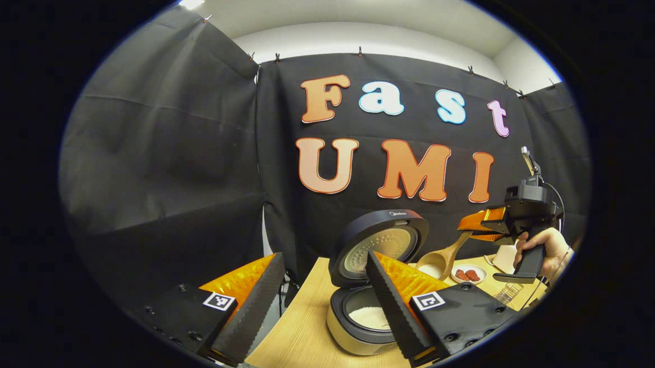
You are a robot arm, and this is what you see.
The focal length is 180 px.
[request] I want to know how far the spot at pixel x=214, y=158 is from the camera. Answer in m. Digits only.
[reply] 0.62
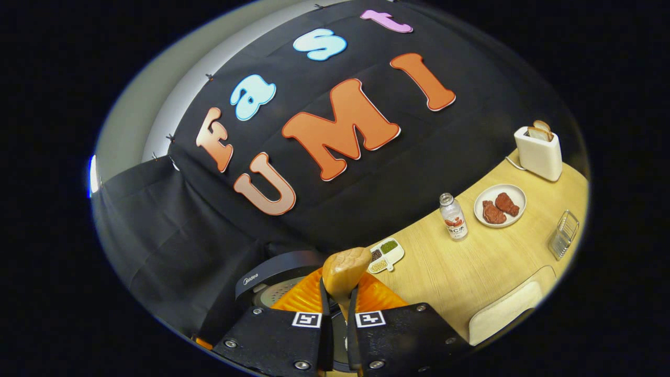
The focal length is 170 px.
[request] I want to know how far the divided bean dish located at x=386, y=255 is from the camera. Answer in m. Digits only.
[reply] 0.60
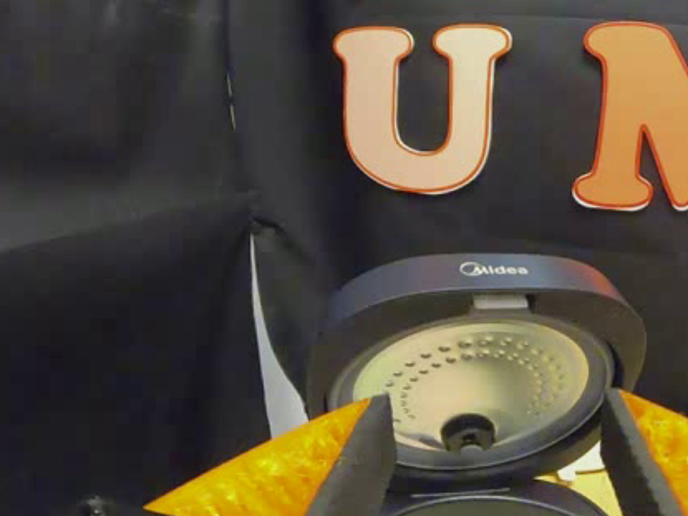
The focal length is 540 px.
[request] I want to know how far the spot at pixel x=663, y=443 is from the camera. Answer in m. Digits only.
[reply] 0.11
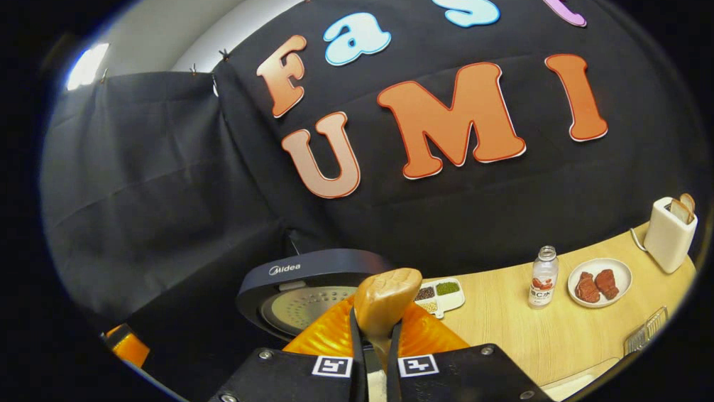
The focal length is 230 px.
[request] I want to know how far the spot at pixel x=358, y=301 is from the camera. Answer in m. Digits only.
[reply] 0.10
